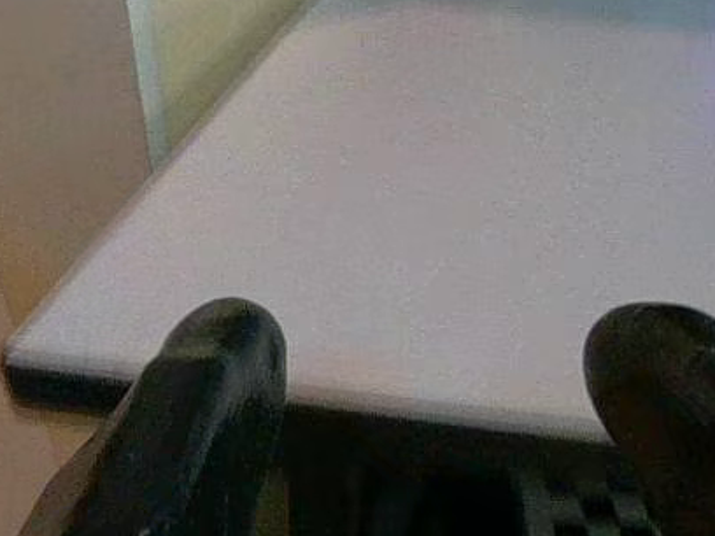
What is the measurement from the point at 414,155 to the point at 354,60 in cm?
9.6

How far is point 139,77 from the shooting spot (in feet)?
0.98

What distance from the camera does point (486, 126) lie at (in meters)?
0.27

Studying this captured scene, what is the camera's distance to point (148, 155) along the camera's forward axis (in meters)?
0.31

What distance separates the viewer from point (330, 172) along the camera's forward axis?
23.6 centimetres

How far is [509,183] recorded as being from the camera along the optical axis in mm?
230

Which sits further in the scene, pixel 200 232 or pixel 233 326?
pixel 200 232

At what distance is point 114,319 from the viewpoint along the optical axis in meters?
0.18

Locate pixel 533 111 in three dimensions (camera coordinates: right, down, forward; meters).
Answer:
(0.070, -0.062, 0.279)

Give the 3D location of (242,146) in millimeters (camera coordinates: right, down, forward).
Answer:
(-40, -42, 251)

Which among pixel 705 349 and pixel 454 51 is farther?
pixel 454 51

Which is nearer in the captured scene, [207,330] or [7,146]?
[207,330]

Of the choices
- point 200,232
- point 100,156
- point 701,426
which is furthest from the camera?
point 100,156

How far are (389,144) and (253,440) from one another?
0.18m

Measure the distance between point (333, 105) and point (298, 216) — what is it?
3.16 inches

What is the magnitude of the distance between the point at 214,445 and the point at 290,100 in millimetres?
229

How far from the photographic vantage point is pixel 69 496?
0.206 feet

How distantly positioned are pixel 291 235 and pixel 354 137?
65mm

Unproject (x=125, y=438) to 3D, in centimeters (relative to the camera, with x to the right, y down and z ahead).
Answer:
(-2.2, 1.6, 6.7)

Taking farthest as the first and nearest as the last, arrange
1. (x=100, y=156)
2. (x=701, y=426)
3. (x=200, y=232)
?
(x=100, y=156)
(x=200, y=232)
(x=701, y=426)

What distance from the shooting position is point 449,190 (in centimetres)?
22.6

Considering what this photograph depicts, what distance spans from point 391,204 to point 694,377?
149mm

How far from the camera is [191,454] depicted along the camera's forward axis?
0.07 metres
